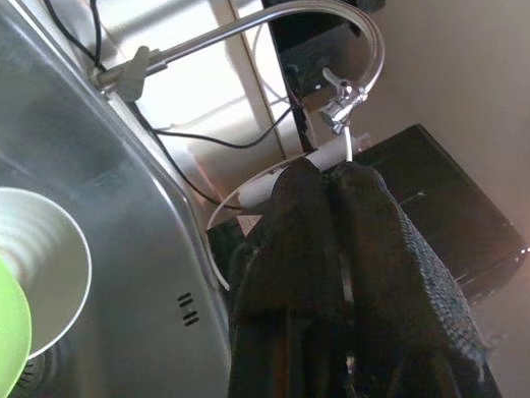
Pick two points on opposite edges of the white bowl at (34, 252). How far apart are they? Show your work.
True size ≈ 15.2 cm
Endpoints: (3, 187), (71, 327)
Size in pixels = √((71 − 3)² + (327 − 187)²) = 156 px
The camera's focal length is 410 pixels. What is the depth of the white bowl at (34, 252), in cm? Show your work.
Depth = focal length × true size ÷ size in pixels = 410 × 15.2 ÷ 156 = 39.9 cm
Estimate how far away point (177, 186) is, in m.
0.68
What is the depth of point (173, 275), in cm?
59.4
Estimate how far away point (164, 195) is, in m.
0.61
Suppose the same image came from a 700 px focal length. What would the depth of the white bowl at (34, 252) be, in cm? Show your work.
Depth = focal length × true size ÷ size in pixels = 700 × 15.2 ÷ 156 = 68.2 cm
